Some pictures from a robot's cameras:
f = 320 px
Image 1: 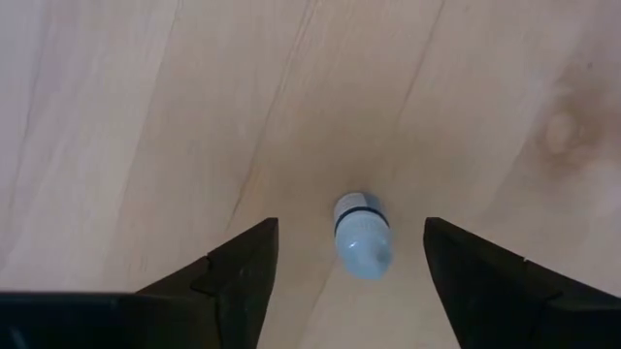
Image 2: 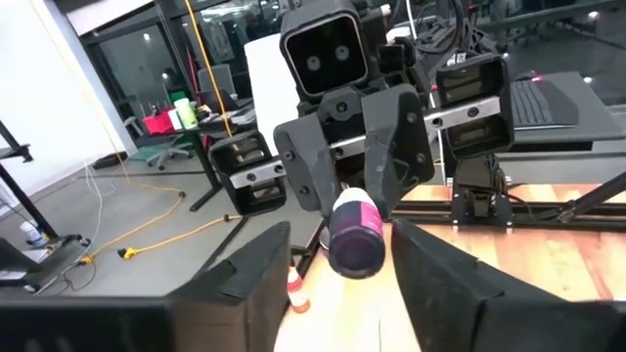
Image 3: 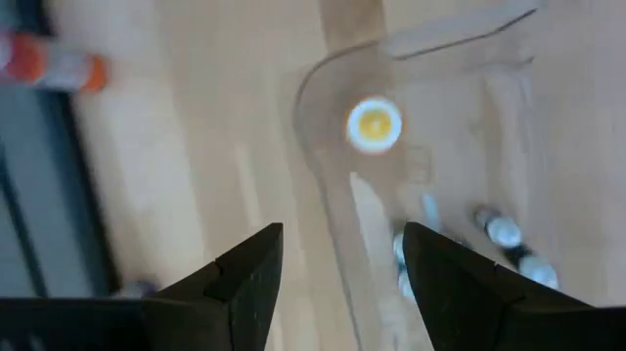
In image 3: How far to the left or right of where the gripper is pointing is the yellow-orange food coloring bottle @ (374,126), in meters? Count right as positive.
0.017
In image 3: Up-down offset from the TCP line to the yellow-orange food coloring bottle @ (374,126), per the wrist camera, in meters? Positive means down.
-0.027
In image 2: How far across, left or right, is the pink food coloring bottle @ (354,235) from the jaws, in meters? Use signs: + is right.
0.002
